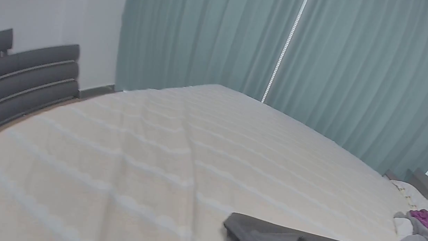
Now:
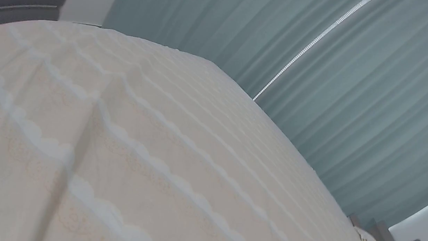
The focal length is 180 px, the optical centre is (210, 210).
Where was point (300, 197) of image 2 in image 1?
[315, 159]
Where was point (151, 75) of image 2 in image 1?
[193, 112]
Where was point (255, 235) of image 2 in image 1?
[280, 175]
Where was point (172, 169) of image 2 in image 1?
[228, 152]
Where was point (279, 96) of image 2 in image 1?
[282, 91]
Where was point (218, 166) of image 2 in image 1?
[250, 148]
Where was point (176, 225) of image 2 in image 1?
[239, 170]
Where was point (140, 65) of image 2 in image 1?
[184, 107]
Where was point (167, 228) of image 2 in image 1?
[235, 171]
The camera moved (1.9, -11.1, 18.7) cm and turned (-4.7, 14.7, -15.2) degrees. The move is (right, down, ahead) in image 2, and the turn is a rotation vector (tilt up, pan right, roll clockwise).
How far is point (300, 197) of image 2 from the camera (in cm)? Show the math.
Same point in image 1: (315, 159)
Lens distortion: too large to triangulate
Estimated depth ≈ 45.0 cm
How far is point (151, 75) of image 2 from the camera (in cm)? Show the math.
Same point in image 1: (193, 112)
Lens distortion: too large to triangulate
Estimated depth ≈ 27.2 cm
